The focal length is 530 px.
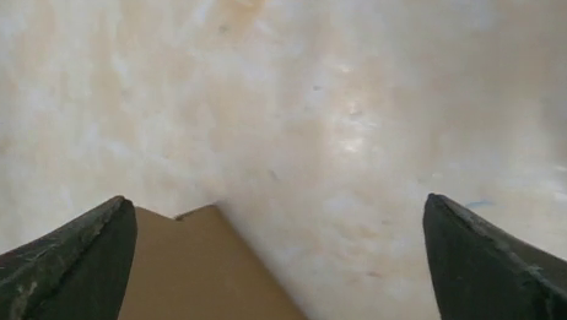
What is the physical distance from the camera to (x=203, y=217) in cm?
30.4

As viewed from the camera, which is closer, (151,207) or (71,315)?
(71,315)

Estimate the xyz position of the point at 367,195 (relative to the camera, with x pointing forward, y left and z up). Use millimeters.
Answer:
(250, -39, -17)

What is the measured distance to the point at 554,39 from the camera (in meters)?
0.19

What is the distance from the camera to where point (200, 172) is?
1.046 feet

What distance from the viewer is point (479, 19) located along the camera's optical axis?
20.0 cm

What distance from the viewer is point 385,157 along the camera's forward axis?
240mm

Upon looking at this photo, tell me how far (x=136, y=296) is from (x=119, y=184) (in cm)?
15.4

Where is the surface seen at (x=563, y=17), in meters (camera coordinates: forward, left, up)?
(0.182, -0.099, 0.050)

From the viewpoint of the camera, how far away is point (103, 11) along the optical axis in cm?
34.2

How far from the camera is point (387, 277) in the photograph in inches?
10.01

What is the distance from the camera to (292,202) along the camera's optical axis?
11.01 inches

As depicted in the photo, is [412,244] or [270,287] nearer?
[412,244]

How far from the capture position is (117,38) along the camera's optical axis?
340 millimetres

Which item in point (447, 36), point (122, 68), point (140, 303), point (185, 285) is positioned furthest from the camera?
point (122, 68)

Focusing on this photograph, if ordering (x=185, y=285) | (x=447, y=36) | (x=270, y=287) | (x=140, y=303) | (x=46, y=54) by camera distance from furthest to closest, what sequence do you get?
(x=46, y=54) > (x=270, y=287) > (x=185, y=285) > (x=140, y=303) > (x=447, y=36)

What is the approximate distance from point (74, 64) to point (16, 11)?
82 millimetres

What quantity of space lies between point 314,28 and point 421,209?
96mm

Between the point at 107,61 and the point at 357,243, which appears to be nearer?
the point at 357,243

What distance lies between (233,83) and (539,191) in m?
0.16

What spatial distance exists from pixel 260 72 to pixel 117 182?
15.9 centimetres

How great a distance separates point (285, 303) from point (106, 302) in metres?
0.18

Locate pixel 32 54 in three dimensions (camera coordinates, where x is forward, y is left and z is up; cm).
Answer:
(40.7, 19.3, 8.1)
